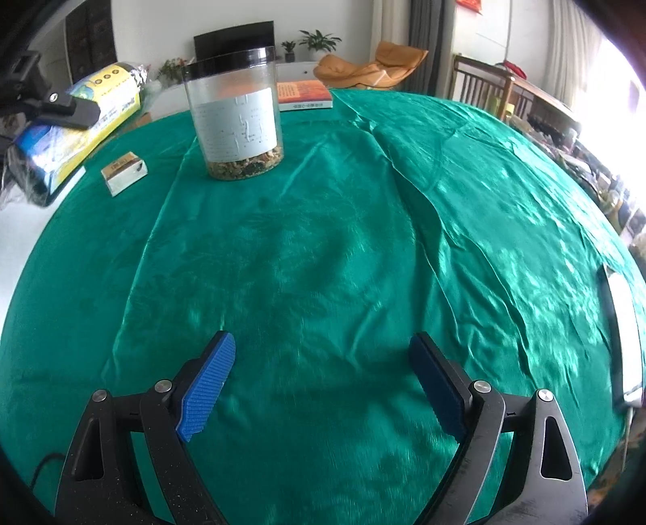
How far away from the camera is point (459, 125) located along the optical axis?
332mm

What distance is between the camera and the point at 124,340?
11.2 cm

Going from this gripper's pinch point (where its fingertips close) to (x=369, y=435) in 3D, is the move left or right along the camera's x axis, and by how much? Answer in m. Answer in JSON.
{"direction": "right", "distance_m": 0.020}

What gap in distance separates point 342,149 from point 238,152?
10.9 cm

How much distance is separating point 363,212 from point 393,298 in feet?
0.237

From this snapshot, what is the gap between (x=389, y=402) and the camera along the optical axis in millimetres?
97

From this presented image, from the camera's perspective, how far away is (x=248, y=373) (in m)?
0.106

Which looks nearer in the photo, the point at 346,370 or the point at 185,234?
the point at 346,370

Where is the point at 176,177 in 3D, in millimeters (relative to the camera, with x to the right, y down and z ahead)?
(-153, -96, 221)

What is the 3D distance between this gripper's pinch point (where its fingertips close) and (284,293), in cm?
3.1

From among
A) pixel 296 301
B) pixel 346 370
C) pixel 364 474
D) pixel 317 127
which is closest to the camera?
pixel 364 474

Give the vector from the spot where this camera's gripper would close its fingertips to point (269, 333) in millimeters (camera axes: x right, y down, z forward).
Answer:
(-27, -4, -10)

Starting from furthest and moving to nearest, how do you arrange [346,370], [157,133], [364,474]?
1. [157,133]
2. [346,370]
3. [364,474]

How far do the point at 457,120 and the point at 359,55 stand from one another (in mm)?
2472

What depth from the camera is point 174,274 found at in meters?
0.143

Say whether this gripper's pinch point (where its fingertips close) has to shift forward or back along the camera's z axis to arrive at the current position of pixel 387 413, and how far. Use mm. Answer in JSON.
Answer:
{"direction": "back", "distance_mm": 35}

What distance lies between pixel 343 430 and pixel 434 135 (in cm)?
34.7

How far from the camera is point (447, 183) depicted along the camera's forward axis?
204mm

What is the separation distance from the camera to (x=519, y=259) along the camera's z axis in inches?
5.84

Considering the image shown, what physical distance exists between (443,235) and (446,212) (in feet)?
0.110

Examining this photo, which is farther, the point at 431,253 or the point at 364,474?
the point at 431,253

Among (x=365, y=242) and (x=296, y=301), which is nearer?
(x=296, y=301)

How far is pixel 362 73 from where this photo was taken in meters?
1.275

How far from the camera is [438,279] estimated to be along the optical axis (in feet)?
0.449

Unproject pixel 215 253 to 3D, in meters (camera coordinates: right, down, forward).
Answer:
(-0.069, -0.010, 0.153)

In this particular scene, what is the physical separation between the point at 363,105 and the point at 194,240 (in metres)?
0.365

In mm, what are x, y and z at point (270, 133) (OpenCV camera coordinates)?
(-43, -118, 193)
